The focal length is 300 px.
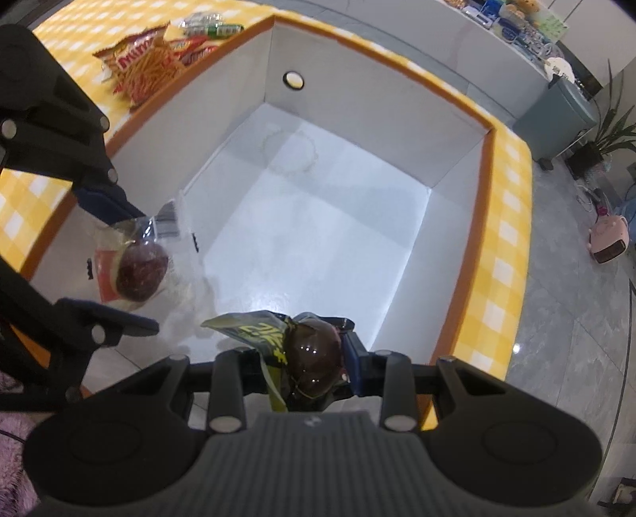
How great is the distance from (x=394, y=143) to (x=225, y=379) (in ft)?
0.844

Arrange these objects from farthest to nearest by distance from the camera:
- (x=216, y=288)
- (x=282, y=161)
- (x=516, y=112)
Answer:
(x=516, y=112) > (x=282, y=161) > (x=216, y=288)

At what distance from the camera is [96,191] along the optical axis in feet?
0.345

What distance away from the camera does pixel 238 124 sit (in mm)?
262

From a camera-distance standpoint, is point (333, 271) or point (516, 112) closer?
point (333, 271)

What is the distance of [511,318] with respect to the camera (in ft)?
0.879

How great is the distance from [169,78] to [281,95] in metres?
0.117

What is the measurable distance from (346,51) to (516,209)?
0.284m

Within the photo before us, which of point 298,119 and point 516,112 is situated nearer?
point 298,119

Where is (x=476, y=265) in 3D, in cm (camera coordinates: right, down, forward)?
(8.9, -0.2, 14.5)

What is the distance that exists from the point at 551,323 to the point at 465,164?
3.076 ft

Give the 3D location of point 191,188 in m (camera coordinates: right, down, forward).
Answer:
(-0.108, -0.071, 0.242)

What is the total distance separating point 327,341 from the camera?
0.133 meters

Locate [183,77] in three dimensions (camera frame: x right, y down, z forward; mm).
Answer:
(-82, -119, 144)

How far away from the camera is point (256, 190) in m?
0.252

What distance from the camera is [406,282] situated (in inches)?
9.38

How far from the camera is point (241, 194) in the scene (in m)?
0.249

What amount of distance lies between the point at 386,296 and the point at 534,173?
1.218m

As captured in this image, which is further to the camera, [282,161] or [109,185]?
[282,161]

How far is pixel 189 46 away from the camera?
258 mm

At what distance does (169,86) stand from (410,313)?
0.717 ft

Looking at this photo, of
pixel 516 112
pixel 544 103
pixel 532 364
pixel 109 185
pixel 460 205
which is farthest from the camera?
pixel 516 112

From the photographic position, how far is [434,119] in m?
0.212
